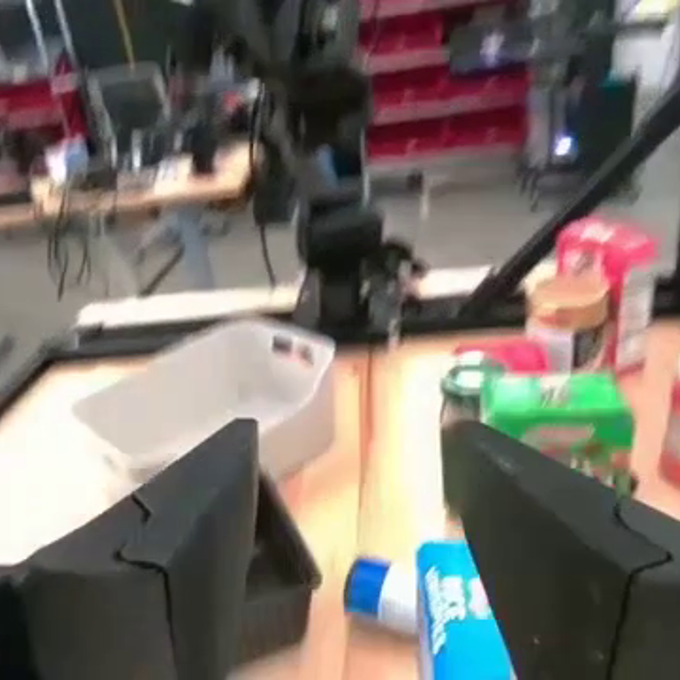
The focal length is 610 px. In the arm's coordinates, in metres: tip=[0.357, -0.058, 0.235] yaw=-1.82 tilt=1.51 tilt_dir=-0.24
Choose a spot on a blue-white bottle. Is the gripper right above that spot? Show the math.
Blue-white bottle: pixel (388, 592)
Going straight down, the gripper lands: below the picture
Error right in the picture ≈ 0.014 m
Error up in the picture ≈ 0.165 m
Picture right, in the arm's axes = (cos(yaw), sin(yaw)) = (cos(-1.82), sin(-1.82)) = (-0.247, -0.969)
Picture up, in the arm's axes = (-sin(yaw), cos(yaw)) = (0.969, -0.247)
Move = error right × picture right + error up × picture up = 0.014 × (-0.247, -0.969) + 0.165 × (0.969, -0.247) = (0.156, -0.054) m
Target = tip + move = (0.357, -0.058) + (0.156, -0.054) = (0.513, -0.112) m
Length of the move = √(0.156² + (-0.054)²) = 0.165 m
Lined up (within 0.02 m)? 0.165 ≥ 0.02, so no
